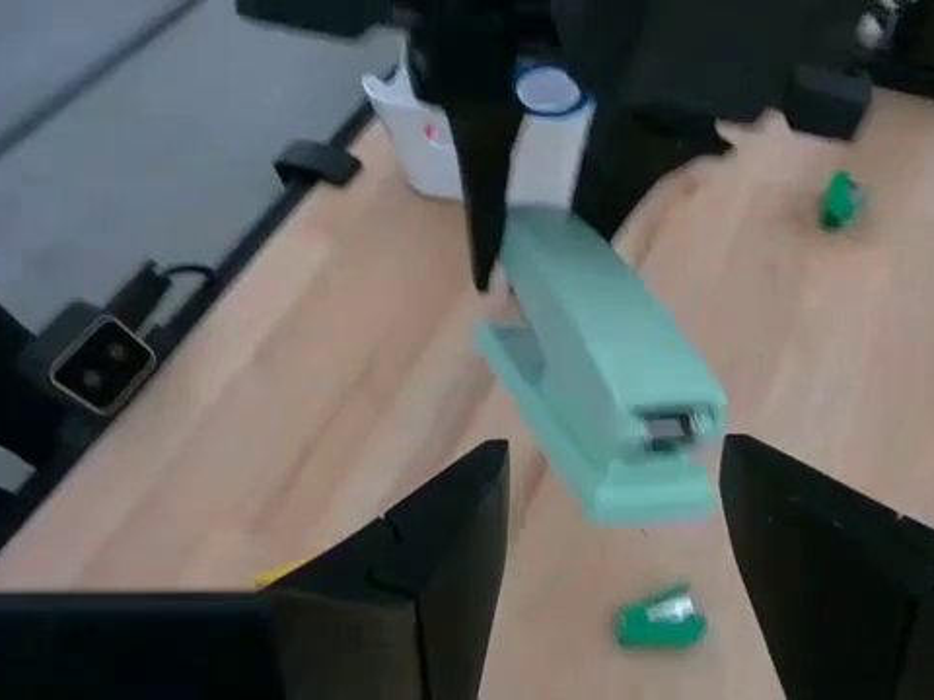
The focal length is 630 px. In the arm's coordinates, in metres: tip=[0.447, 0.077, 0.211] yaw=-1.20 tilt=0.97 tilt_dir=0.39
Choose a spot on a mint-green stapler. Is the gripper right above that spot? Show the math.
Mint-green stapler: at (604, 376)
Spot straight below the gripper: (605, 534)
Error right in the picture ≈ 0.000 m
Error up in the picture ≈ 0.028 m
Picture right, in the arm's axes = (cos(yaw), sin(yaw)) = (cos(-1.20), sin(-1.20)) = (0.362, -0.932)
Picture up, in the arm's axes = (-sin(yaw), cos(yaw)) = (0.932, 0.362)
Move = error right * picture right + error up * picture up = 0.000 * (0.362, -0.932) + 0.028 * (0.932, 0.362) = (0.026, 0.010) m
New position = tip + move = (0.447, 0.077) + (0.026, 0.010) = (0.473, 0.087) m
Distance to move = sqrt(0.026^2 + 0.010^2) = 0.028 m
Lined up (within 0.02 m)? 0.028 >= 0.02, so no
